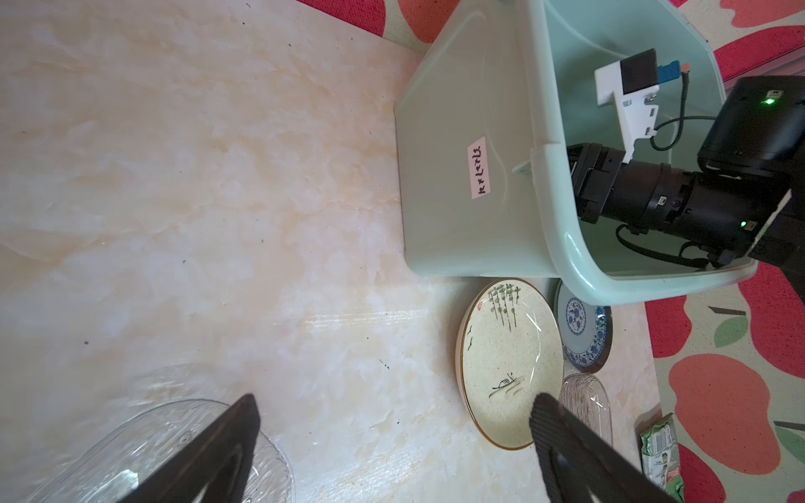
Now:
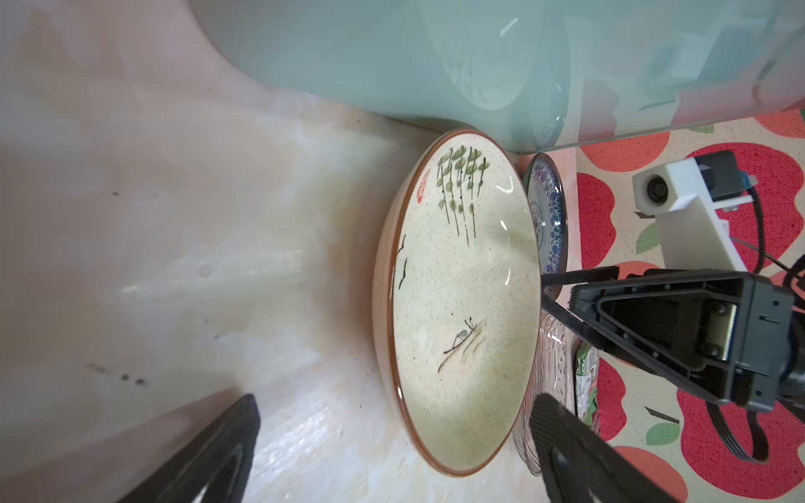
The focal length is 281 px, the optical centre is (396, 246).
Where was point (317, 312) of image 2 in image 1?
[433, 355]
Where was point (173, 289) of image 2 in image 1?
[396, 341]
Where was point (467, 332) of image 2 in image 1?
[509, 381]
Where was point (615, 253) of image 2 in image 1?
[693, 344]
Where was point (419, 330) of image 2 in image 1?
[477, 372]
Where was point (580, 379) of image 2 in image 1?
[647, 458]
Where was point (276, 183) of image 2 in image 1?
[422, 307]
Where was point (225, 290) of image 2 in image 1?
[407, 343]
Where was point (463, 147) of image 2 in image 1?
[501, 285]
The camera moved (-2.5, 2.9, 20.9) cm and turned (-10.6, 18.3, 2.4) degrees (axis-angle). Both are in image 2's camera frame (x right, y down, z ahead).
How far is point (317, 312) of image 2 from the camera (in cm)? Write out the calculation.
In image 1: (433, 355)
Lens distortion: small
Without the rotation = (433, 355) rotated by (10.6, -18.3, -2.4) degrees = (346, 299)
Shift in x = 346 - 317 = 29 px
Pixels from centre = 346 - 396 = -50 px
Depth = (focal length × move right - pixels from centre × move ahead) / shift = (281 × (-2.5) - (-50) × 20.9) / 29 = (-702.5 - (-1045)) / 29 = 342.5 / 29 = 11.8 cm
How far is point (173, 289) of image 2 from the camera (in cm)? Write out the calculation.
In image 1: (396, 341)
Lens distortion: small
Without the rotation = (396, 341) rotated by (10.6, -18.3, -2.4) degrees = (308, 291)
Shift in x = 308 - 173 = 135 px
Pixels from centre = 308 - 396 = -88 px
Depth = (focal length × move right - pixels from centre × move ahead) / shift = (281 × (-2.5) - (-88) × 20.9) / 135 = (-702.5 - (-1839.2)) / 135 = 1136.7 / 135 = 8.4 cm
